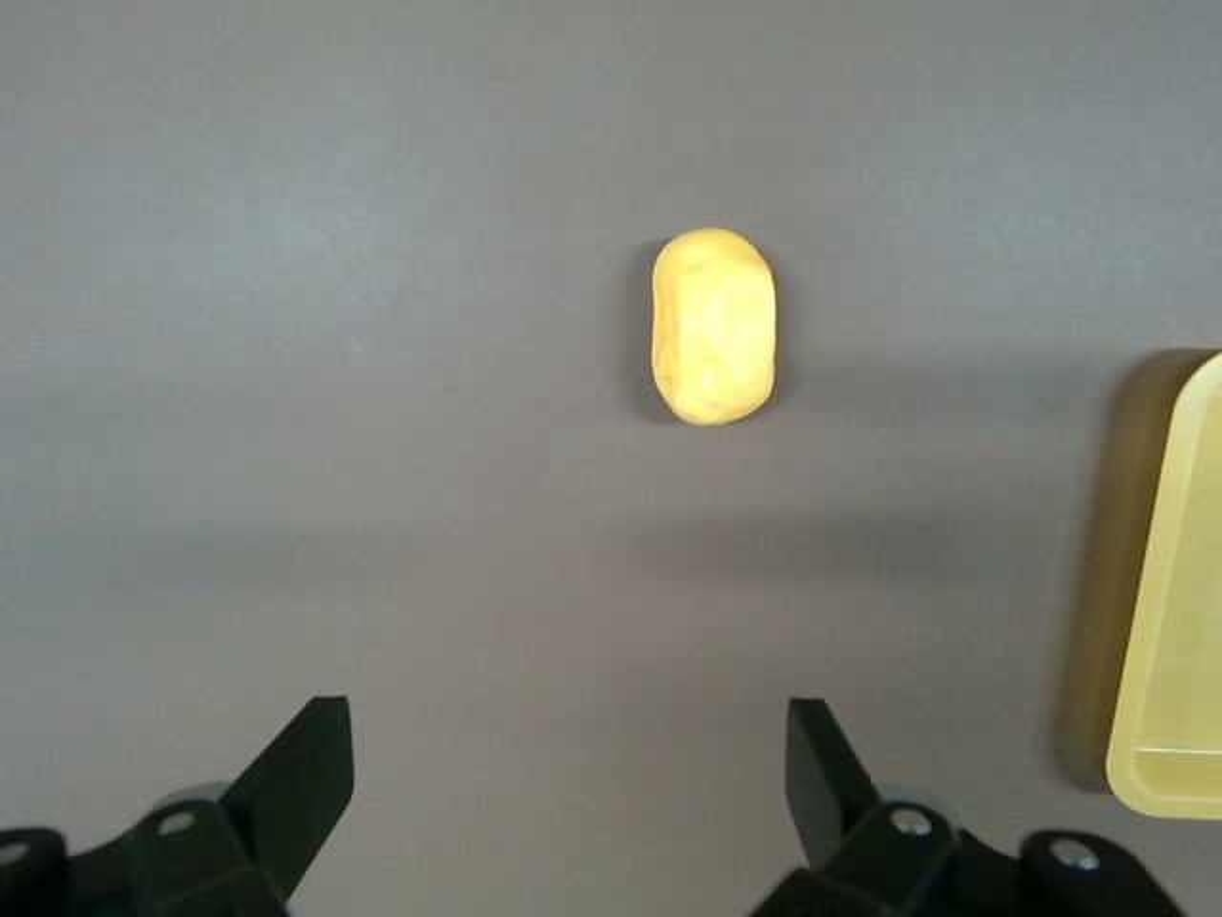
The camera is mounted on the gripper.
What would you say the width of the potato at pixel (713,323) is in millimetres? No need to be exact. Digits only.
57

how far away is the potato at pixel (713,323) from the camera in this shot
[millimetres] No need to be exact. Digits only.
331

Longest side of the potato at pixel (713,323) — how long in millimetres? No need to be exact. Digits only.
90

